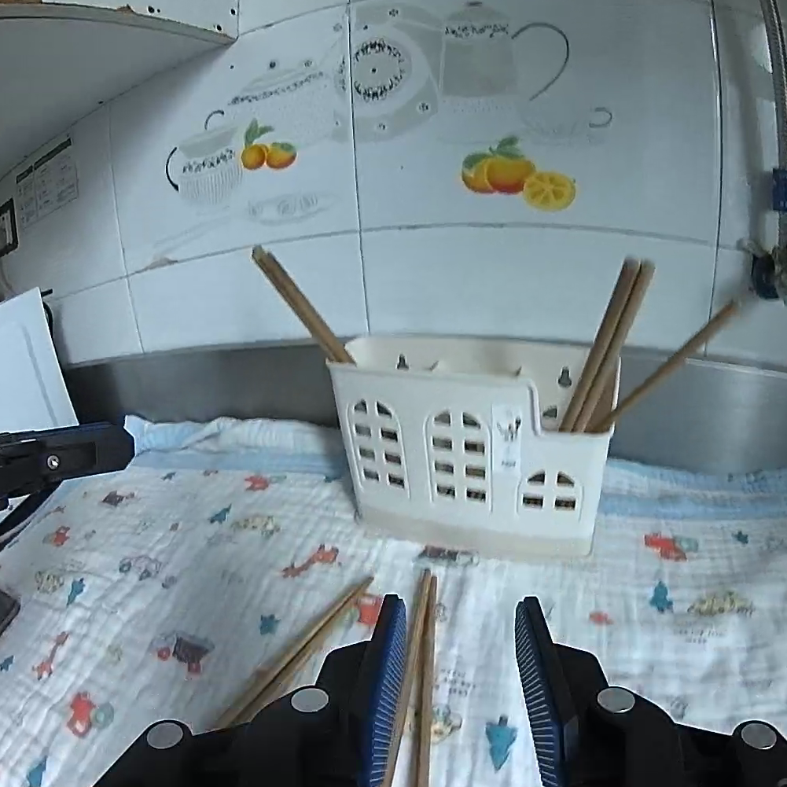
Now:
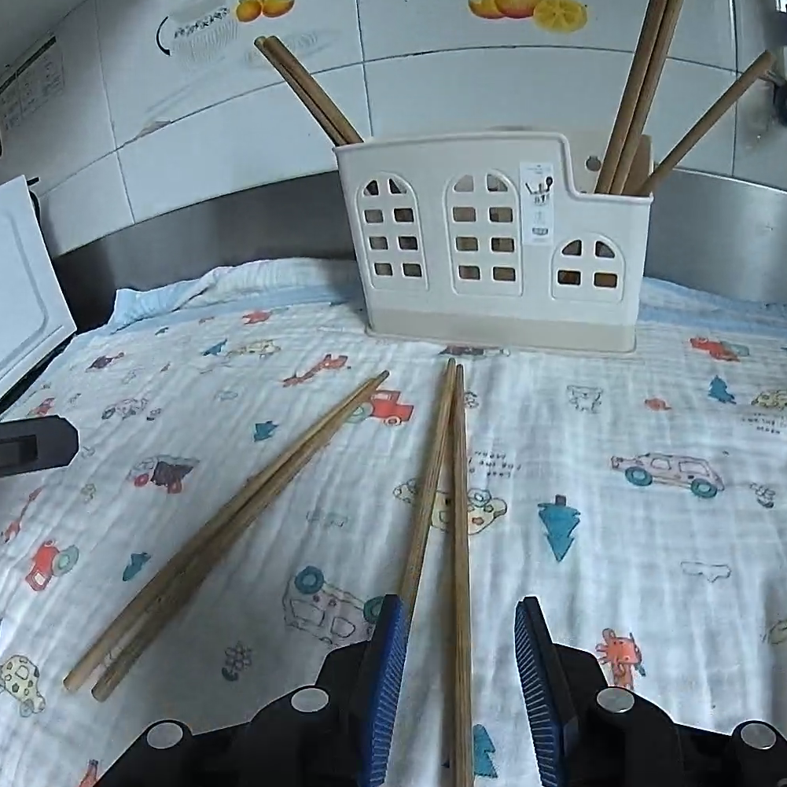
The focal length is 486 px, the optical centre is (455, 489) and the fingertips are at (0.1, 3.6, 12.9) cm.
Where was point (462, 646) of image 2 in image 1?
out of view
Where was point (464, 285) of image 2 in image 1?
[441, 500]
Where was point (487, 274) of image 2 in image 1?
[461, 494]
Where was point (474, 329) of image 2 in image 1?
[449, 534]
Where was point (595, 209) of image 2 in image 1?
[558, 446]
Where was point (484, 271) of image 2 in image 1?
[459, 491]
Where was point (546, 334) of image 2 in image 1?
[512, 544]
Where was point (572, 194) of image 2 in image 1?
[538, 434]
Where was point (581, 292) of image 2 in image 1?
[543, 512]
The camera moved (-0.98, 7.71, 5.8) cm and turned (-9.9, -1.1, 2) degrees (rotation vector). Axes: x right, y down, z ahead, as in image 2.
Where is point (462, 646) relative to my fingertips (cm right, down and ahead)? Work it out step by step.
Match in image 1: out of view, so can't triangulate
Depth by eye ~ 15.9 cm
Right of the camera ~ 0.2 cm
Down from the camera ~ 5.3 cm
Offset = (right, down, depth) - fingertips = (0.2, 5.3, 15.9) - (0.1, 3.6, 12.9) = (0.1, 1.7, 3.0) cm
Between the fingers? no
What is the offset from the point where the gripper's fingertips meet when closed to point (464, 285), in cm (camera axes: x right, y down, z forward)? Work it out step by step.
Match in image 1: (441, 500)
Lens distortion: too large to triangulate
Depth by eye ~ 28.8 cm
Right of the camera ~ 0.6 cm
Down from the camera ~ -12.9 cm
Offset = (right, down, depth) - fingertips = (0.6, -12.9, 28.8) - (0.1, 3.6, 12.9) = (0.5, -16.5, 15.9) cm
Between the fingers? no
